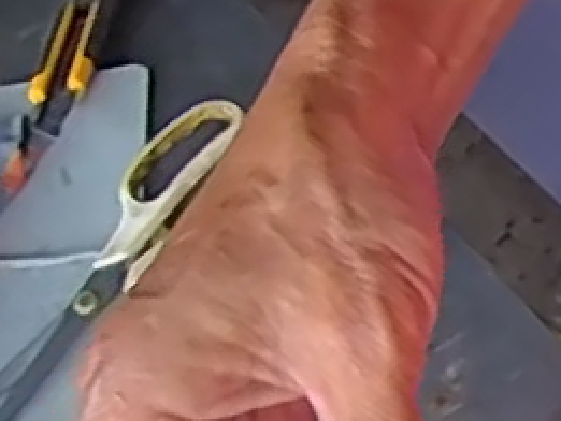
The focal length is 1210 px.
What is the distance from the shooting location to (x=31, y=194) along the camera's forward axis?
0.623 meters

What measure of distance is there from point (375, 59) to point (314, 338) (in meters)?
0.068

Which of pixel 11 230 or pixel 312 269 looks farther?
pixel 11 230

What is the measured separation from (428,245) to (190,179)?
1.133ft

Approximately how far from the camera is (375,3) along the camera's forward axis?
28.5 centimetres

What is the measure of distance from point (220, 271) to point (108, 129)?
1.317 ft

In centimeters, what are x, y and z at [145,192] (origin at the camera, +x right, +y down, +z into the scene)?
(-6.4, -0.9, 59.7)

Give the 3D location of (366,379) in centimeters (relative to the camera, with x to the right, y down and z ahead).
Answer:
(1.7, 3.4, 24.6)

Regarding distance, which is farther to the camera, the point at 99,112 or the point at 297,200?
the point at 99,112

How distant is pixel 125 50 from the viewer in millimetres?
675

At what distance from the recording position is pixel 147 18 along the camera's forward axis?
0.697 metres

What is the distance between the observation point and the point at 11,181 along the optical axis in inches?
24.55

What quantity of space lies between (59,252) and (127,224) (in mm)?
42

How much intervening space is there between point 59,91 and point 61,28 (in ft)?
0.178

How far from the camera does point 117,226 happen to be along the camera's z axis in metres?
0.605

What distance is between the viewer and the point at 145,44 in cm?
68.2

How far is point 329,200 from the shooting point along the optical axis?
0.256m

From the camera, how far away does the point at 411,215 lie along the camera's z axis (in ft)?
0.844

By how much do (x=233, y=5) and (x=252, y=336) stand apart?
48.6 centimetres

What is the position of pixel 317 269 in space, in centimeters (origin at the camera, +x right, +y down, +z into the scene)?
(0.8, 1.2, 25.0)
